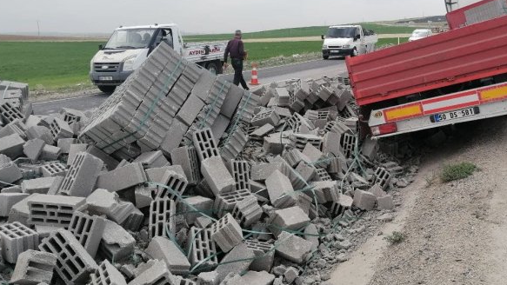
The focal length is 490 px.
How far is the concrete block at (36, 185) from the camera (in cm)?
583.2
